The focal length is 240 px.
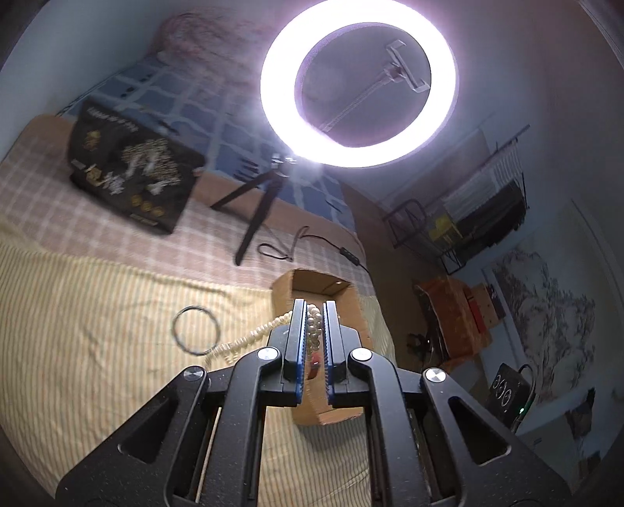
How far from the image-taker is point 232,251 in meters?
0.422

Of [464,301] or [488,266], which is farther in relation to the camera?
[488,266]

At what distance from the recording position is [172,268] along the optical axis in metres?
0.319

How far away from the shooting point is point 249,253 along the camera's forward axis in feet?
1.468

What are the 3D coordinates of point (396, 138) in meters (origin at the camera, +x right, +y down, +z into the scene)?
(0.124, -0.159, 0.316)

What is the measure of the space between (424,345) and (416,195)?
1.588m

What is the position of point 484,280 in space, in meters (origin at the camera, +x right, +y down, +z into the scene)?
(2.397, 0.482, 2.715)

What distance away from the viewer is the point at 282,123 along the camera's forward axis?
0.271 m

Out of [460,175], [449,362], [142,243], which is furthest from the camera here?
[460,175]

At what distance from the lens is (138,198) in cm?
27.9

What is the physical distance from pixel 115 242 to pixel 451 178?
8.671 feet

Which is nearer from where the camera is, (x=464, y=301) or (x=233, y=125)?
(x=233, y=125)

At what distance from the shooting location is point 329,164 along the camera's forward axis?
35.2 centimetres

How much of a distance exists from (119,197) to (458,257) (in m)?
2.989

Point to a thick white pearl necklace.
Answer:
(250, 336)

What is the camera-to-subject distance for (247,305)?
0.376 metres

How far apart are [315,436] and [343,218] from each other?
0.687 m

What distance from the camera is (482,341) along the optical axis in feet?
4.998

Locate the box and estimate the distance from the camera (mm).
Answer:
[355,310], 477 mm
